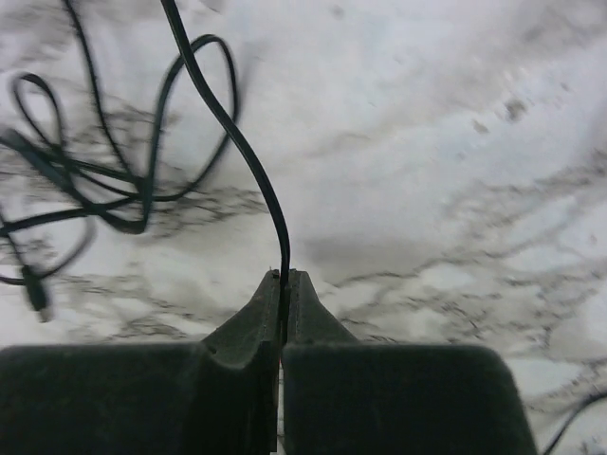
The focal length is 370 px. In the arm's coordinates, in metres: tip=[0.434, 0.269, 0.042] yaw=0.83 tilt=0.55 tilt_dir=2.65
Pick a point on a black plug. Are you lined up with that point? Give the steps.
Black plug: at (34, 288)
Where the gripper would land: (302, 253)
Error right in the image ≈ -0.153 m
Error up in the image ≈ -0.029 m
Image right, in the arm's axes = (cos(yaw), sin(yaw)) = (cos(0.83), sin(0.83)) = (0.675, 0.738)
Image up, in the arm's axes = (-sin(yaw), cos(yaw)) = (-0.738, 0.675)
Move = error right * image right + error up * image up = -0.153 * (0.675, 0.738) + (-0.029) * (-0.738, 0.675) = (-0.082, -0.132) m
Target = tip + move = (0.434, 0.269) + (-0.082, -0.132) = (0.352, 0.137) m
Length of the move = sqrt((-0.082)^2 + (-0.132)^2) = 0.155 m
Lined up (within 0.02 m)? 0.155 >= 0.02, so no
